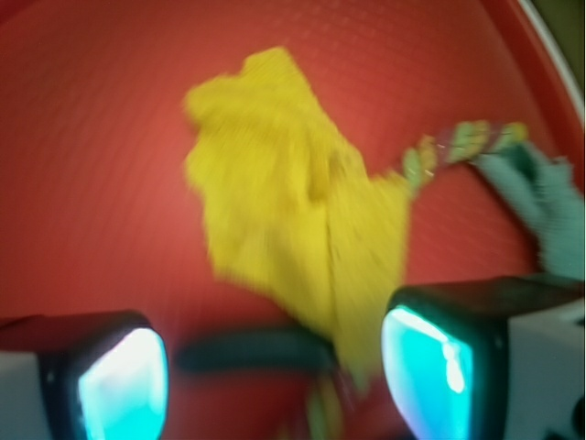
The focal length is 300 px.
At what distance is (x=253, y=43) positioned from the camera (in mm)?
140

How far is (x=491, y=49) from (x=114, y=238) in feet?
0.686

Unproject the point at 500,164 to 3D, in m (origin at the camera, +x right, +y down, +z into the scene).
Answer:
(0.103, -0.028, 0.134)

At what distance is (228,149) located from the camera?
134 millimetres

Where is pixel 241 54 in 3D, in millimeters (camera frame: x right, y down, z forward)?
(-17, -80, 139)

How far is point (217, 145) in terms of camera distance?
0.440 feet

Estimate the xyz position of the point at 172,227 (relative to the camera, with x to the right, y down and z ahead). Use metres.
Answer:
(-0.047, 0.001, 0.133)

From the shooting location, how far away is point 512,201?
0.135m

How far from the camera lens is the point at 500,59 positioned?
14.6cm

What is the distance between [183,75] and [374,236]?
0.112 meters

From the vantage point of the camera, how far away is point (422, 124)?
0.141 meters

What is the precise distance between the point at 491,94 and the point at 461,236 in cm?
7.5

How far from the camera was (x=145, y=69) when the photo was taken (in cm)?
13.7

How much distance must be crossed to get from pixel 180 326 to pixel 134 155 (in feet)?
0.260

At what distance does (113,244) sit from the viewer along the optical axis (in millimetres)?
132

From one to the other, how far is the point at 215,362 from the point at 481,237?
131mm

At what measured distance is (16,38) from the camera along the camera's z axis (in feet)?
0.439
